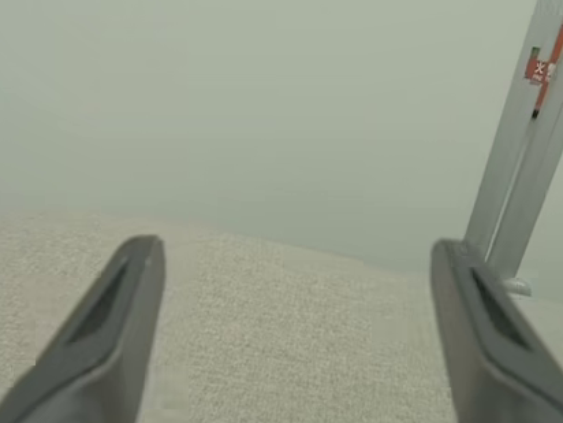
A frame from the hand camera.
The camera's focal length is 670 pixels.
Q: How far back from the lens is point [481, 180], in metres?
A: The depth is 0.766 metres.
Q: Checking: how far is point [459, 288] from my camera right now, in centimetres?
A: The depth is 9.3 centimetres.
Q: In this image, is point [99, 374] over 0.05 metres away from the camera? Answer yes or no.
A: Yes
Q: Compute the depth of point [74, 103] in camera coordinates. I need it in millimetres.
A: That's 795 millimetres.
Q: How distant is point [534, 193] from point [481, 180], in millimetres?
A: Looks like 63 millimetres.
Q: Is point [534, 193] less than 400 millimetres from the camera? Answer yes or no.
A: No
